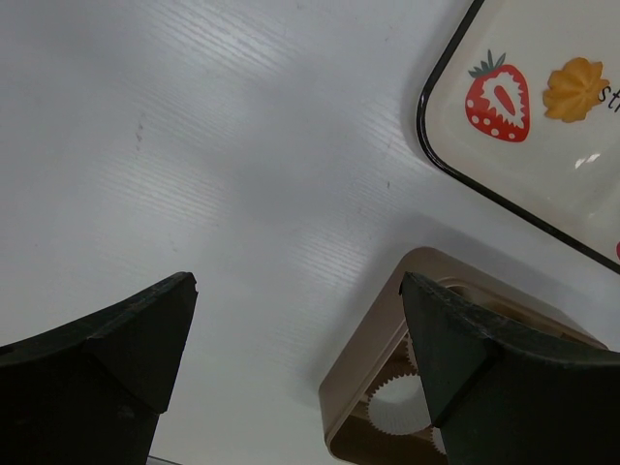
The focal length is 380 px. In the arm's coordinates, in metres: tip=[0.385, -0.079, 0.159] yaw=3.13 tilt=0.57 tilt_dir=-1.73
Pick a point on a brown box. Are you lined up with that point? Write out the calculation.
Brown box: pixel (375, 349)
Where the gripper would land: (286, 199)
Gap right in the picture ≈ 0.065 m
Gap up in the picture ≈ -0.114 m
Picture right, in the arm's axes = (cos(yaw), sin(yaw)) = (cos(3.13), sin(3.13)) = (-1.000, 0.012)
Picture up, in the arm's axes = (-sin(yaw), cos(yaw)) = (-0.012, -1.000)
Move = gap right × picture right + gap up × picture up = 0.065 × (-1.000, 0.012) + (-0.114) × (-0.012, -1.000) = (-0.064, 0.115) m
Goal = tip + move = (0.385, -0.079) + (-0.064, 0.115) = (0.321, 0.036) m
Length of the move = √((-0.064)² + 0.115²) = 0.132 m
Lined up (within 0.02 m)? 0.132 ≥ 0.02, so no
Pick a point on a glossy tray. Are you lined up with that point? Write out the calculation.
Glossy tray: pixel (519, 104)
Where the gripper would land: (286, 199)
Gap right in the picture ≈ 0.169 m
Gap up in the picture ≈ 0.068 m
Picture right, in the arm's axes = (cos(yaw), sin(yaw)) = (cos(3.13), sin(3.13)) = (-1.000, 0.012)
Picture up, in the arm's axes = (-sin(yaw), cos(yaw)) = (-0.012, -1.000)
Move = gap right × picture right + gap up × picture up = 0.169 × (-1.000, 0.012) + 0.068 × (-0.012, -1.000) = (-0.170, -0.066) m
Goal = tip + move = (0.385, -0.079) + (-0.170, -0.066) = (0.215, -0.145) m
Length of the move = √((-0.170)² + (-0.066)²) = 0.182 m
Lined up (within 0.02 m)? 0.182 ≥ 0.02, so no
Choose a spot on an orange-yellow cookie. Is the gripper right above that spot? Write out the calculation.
Orange-yellow cookie: pixel (575, 86)
Where the gripper would land: (286, 199)
Gap right in the picture ≈ 0.207 m
Gap up in the picture ≈ 0.079 m
Picture right, in the arm's axes = (cos(yaw), sin(yaw)) = (cos(3.13), sin(3.13)) = (-1.000, 0.012)
Picture up, in the arm's axes = (-sin(yaw), cos(yaw)) = (-0.012, -1.000)
Move = gap right × picture right + gap up × picture up = 0.207 × (-1.000, 0.012) + 0.079 × (-0.012, -1.000) = (-0.208, -0.077) m
Goal = tip + move = (0.385, -0.079) + (-0.208, -0.077) = (0.177, -0.156) m
Length of the move = √((-0.208)² + (-0.077)²) = 0.222 m
Lined up (within 0.02 m)? 0.222 ≥ 0.02, so no
